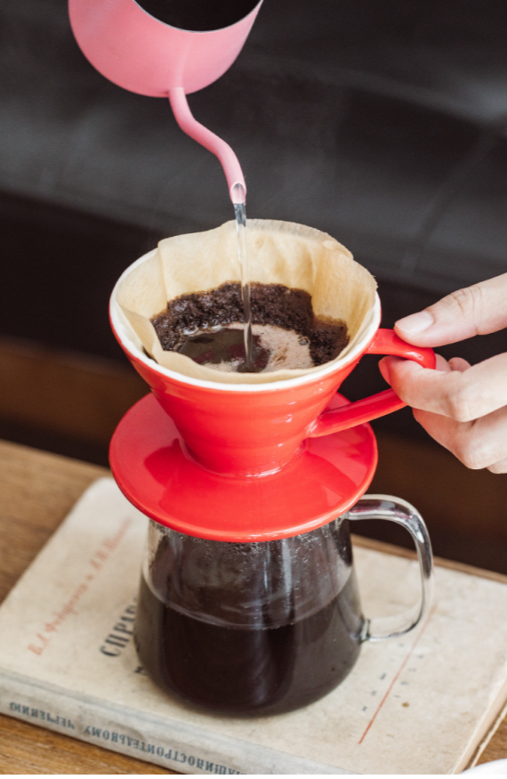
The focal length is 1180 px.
Tell me the distance from the viewpoint to the wet coffee grounds. Use mm. No need to be exact. Roughly 522 millimetres
How long is the glass server handle seen at (423,555) please (mm)? No need to be exact. Roughly 63 millimetres
Estimate how far from the lens the red ceramic pour over dripper seen at (249,445) is. Use mm. No need to be exact. Roughly 480 millimetres
What would a ruler say the beige paper coffee filter is, lengthwise (mm)? No need to be exact. Roughly 110 millimetres
Between the glass server handle seen at (423,555) and the red ceramic pour over dripper seen at (249,445), what's the distance (mm)? No need to be exact. Roughly 115 millimetres
Looking at this photo, what's the depth of the beige paper coffee filter (mm)? No need to be exact. Roughly 519 millimetres
Do you know how wide the red ceramic pour over dripper seen at (249,445) is (mm)? No need to be exact. Roughly 141 millimetres
The wet coffee grounds: how long (mm)? No need to be exact. Roughly 83 millimetres
